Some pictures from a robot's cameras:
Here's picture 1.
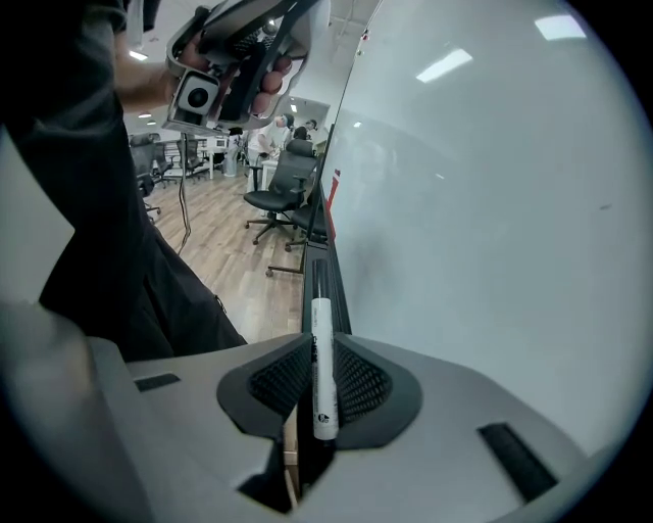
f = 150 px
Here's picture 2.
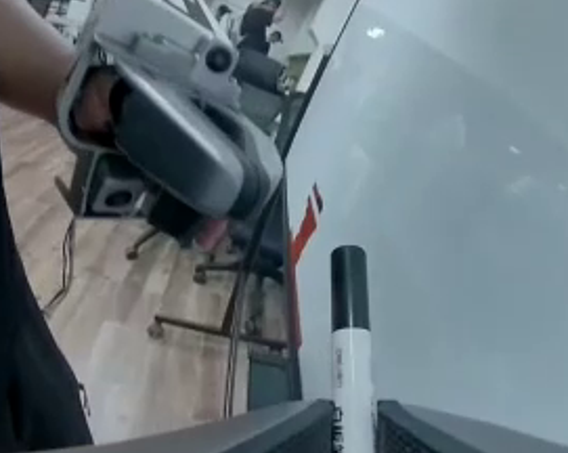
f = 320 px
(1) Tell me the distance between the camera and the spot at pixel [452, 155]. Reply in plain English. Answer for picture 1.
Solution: The spot at pixel [452, 155] sits about 7.1 cm away.
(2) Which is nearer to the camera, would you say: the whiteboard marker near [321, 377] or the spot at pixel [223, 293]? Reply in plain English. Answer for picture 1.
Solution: The whiteboard marker near [321, 377] is nearer.
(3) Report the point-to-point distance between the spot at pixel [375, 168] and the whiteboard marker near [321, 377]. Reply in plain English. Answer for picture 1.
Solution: ~22.9 cm
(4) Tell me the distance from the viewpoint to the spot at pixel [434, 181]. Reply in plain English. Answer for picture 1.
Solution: I'd say 8.8 cm.
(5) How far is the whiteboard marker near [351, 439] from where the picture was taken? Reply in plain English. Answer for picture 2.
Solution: 10.0 cm from the camera.
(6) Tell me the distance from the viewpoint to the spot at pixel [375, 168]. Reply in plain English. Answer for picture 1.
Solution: The spot at pixel [375, 168] sits about 17.6 cm away.
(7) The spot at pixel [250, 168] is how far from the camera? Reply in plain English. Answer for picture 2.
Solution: I'd say 13.2 cm.
